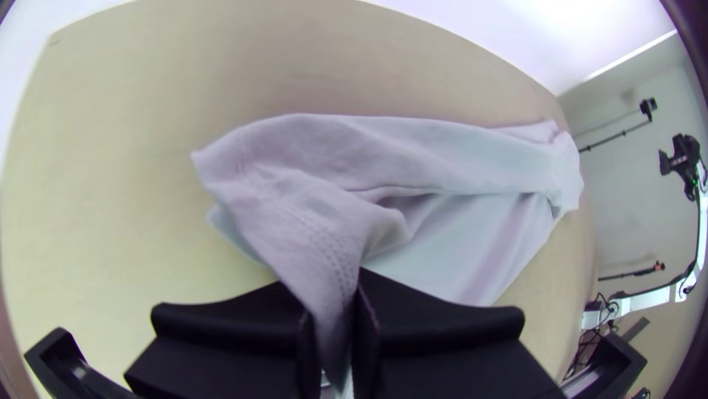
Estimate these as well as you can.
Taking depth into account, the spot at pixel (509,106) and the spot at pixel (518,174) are 16 cm apart.
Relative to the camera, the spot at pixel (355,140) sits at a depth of 17 cm.
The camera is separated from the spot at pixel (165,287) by 11 cm.
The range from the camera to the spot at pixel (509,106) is 33 cm.
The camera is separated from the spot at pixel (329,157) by 17 cm.
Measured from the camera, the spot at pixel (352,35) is 21 cm away.
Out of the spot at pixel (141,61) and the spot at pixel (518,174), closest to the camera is the spot at pixel (141,61).
